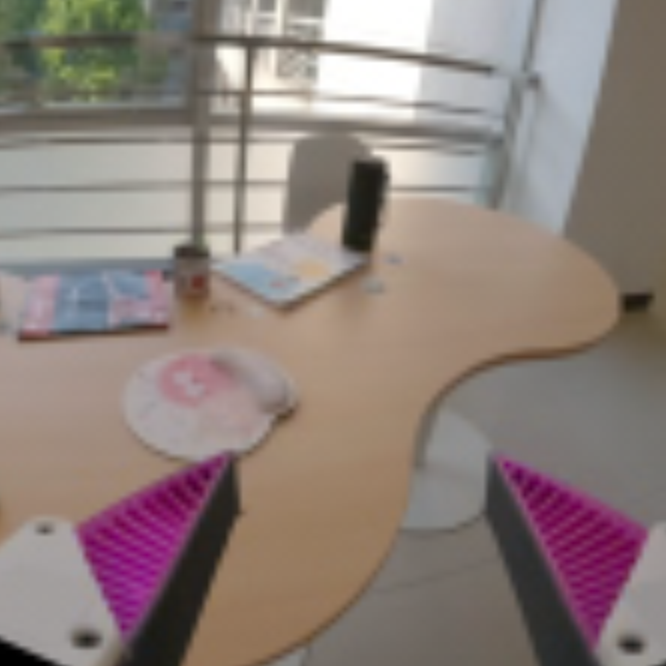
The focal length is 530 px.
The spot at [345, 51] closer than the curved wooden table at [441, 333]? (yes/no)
No.
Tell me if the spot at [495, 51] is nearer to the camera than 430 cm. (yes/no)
Yes.
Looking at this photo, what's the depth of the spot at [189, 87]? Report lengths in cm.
That's 200 cm.
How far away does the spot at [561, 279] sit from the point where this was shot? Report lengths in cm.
Its depth is about 121 cm.
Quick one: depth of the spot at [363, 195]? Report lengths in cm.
Maybe 114 cm.
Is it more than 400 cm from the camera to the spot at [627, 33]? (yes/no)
No.
